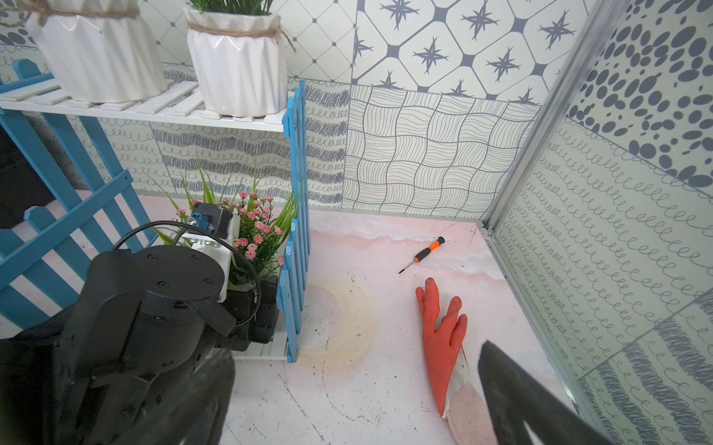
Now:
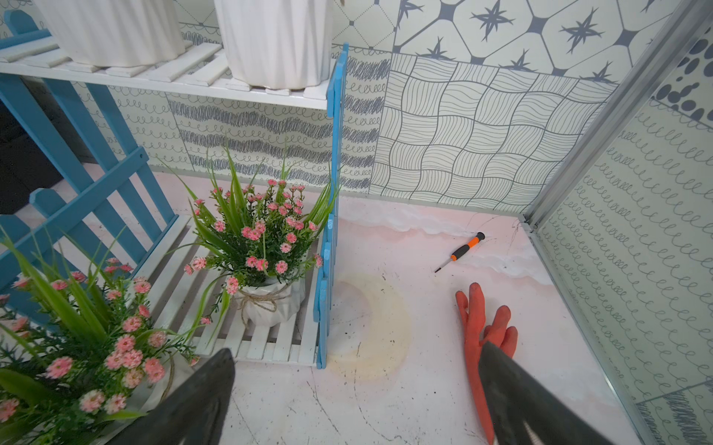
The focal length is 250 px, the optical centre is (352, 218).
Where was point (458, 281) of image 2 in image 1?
[419, 280]
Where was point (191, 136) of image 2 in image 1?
[174, 160]
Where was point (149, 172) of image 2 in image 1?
[133, 193]
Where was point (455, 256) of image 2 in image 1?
[417, 258]
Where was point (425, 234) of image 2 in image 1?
[391, 240]
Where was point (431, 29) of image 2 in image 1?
[381, 65]
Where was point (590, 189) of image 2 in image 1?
[531, 194]
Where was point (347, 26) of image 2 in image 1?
[311, 63]
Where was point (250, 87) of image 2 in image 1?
[220, 116]
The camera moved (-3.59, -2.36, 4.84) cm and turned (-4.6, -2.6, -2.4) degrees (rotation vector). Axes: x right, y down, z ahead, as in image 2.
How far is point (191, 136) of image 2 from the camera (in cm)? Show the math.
In image 1: (174, 160)
Lens distortion: small
Corrected for the turn = (174, 160) rotated by (4.6, 2.6, 2.4) degrees = (190, 133)
Parallax in y = 133 - 136 = -3 px, too small to triangulate
Estimated depth ≈ 52.4 cm
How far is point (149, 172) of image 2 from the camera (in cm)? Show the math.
In image 1: (133, 193)
Lens distortion: small
Corrected for the turn = (133, 193) rotated by (4.6, 2.6, 2.4) degrees = (151, 165)
Parallax in y = 165 - 172 = -7 px, too small to triangulate
Estimated depth ≈ 37.5 cm
